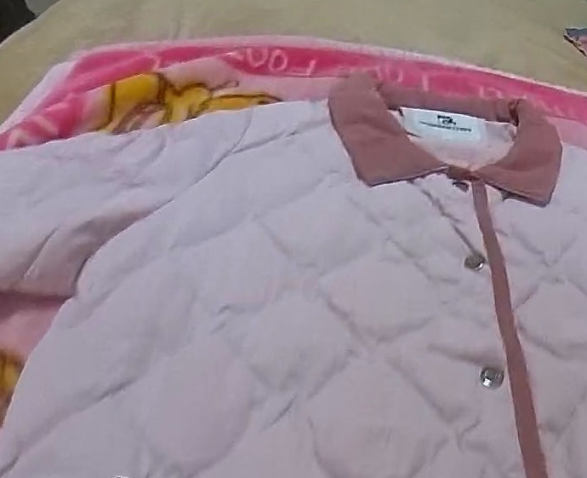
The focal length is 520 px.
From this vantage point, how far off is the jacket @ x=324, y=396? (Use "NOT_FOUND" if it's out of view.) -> About 27.5 cm from the camera.
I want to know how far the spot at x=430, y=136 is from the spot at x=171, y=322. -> They're about 32.4 cm apart.
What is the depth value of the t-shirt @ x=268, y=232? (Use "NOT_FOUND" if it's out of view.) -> NOT_FOUND
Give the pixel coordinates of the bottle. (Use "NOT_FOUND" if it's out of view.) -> NOT_FOUND
